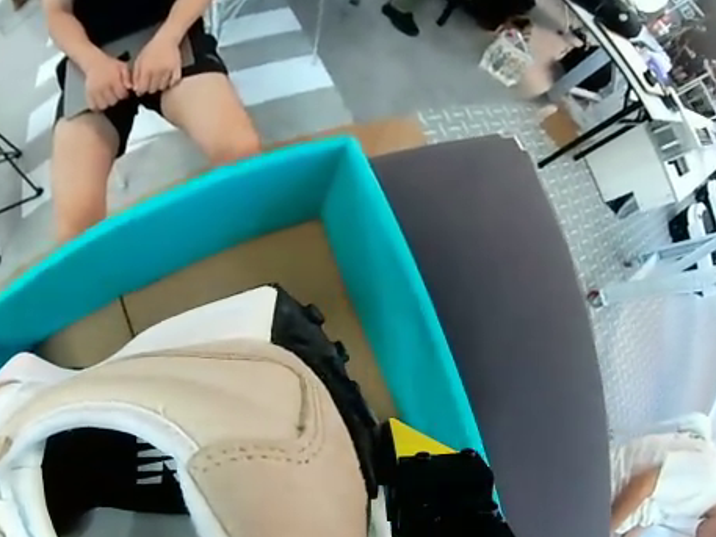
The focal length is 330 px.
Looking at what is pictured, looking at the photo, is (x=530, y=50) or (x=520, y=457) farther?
(x=530, y=50)

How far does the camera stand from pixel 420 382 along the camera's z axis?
0.221 m

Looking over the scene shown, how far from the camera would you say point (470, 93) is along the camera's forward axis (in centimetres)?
144.3

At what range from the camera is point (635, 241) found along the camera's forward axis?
162.0cm

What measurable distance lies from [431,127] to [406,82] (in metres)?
0.272

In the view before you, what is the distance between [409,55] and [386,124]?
53.0cm

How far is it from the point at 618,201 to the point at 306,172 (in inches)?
89.45

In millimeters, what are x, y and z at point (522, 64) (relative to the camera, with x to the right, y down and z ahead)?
(868, -1121, 1367)

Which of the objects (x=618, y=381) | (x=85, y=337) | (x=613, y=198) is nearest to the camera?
(x=85, y=337)

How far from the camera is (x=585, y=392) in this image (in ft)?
1.215

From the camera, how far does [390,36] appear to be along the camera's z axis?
1407 mm

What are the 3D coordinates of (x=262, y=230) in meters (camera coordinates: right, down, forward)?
(-0.085, -0.035, 0.286)

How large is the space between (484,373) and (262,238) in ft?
0.907

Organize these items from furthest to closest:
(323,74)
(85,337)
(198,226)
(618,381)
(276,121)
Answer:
(618,381) → (323,74) → (276,121) → (85,337) → (198,226)

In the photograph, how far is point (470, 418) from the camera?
6.98 inches

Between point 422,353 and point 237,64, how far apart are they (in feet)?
4.874

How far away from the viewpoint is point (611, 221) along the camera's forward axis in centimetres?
156.7

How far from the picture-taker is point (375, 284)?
0.238 meters

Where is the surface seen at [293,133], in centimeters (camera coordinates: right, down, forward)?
(-24.4, -52.1, 117.8)

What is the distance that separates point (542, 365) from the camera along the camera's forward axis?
357mm

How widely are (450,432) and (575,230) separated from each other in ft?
5.505

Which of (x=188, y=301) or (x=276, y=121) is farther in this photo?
(x=276, y=121)
